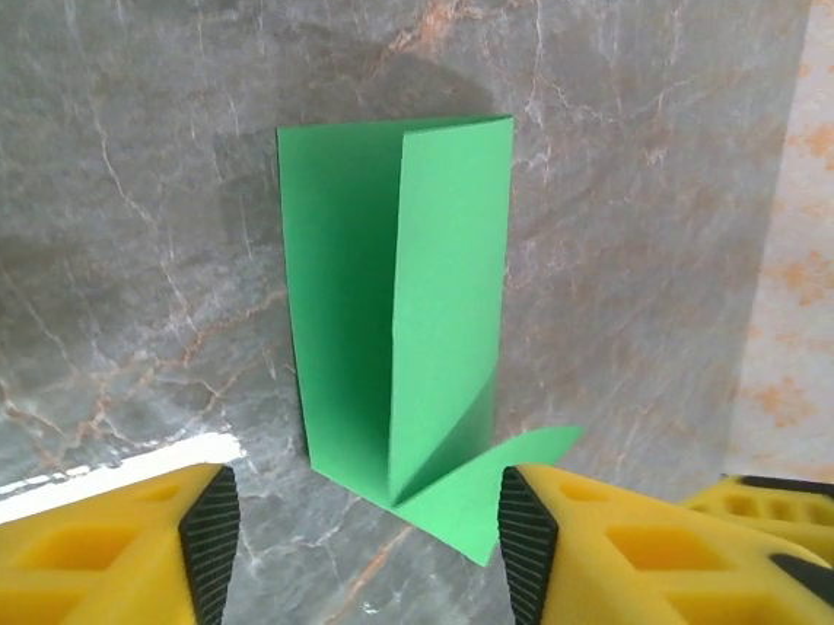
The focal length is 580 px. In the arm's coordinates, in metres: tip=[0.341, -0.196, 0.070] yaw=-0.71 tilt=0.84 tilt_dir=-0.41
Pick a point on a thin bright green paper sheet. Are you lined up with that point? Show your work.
Thin bright green paper sheet: pixel (398, 206)
Going straight down, the gripper lands at: (187, 388)
Error right in the picture ≈ 0.037 m
Error up in the picture ≈ 0.041 m
Picture right, in the arm's axes = (cos(yaw), sin(yaw)) = (cos(-0.71), sin(-0.71)) = (0.758, -0.652)
Picture up, in the arm's axes = (-sin(yaw), cos(yaw)) = (0.652, 0.758)
Move = error right · picture right + error up · picture up = 0.037 · (0.758, -0.652) + 0.041 · (0.652, 0.758) = (0.055, 0.007) m
Goal = tip + move = (0.341, -0.196) + (0.055, 0.007) = (0.396, -0.189) m
Length of the move = √(0.055² + 0.007²) = 0.055 m
Lined up (within 0.02 m)? 0.055 ≥ 0.02, so no
